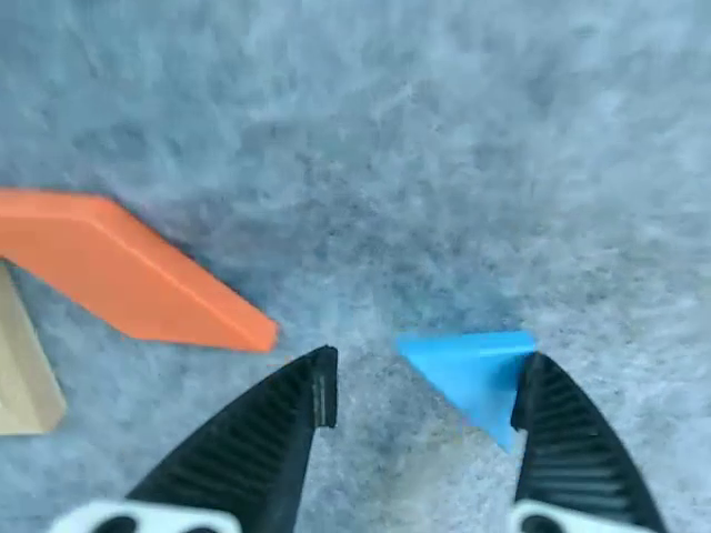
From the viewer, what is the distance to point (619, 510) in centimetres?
7.7

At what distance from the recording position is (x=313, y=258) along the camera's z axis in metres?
0.116

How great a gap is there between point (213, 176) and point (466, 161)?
5.4 cm

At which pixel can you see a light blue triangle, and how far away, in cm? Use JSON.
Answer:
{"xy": [473, 371], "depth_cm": 11.9}

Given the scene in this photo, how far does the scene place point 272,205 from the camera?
0.111 metres

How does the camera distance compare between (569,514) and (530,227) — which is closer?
(569,514)

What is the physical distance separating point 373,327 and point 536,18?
0.074 m

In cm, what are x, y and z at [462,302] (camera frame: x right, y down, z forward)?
(2.3, 0.9, 12.0)

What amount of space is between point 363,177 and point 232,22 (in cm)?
3.9

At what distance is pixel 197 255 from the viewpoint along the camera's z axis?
117 millimetres

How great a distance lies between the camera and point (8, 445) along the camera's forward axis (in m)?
0.148

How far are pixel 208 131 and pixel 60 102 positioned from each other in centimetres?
3.1

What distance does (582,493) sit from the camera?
8.1 cm

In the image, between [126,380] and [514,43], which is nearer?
[514,43]

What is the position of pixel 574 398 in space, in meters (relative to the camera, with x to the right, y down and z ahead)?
(0.042, 0.026, 0.101)

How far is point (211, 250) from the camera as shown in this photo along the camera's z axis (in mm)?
116

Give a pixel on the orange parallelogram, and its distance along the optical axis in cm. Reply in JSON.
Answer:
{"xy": [121, 283], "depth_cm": 10.9}

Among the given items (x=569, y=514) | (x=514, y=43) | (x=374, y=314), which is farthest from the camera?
(x=374, y=314)

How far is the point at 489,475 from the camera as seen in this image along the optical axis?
145 mm
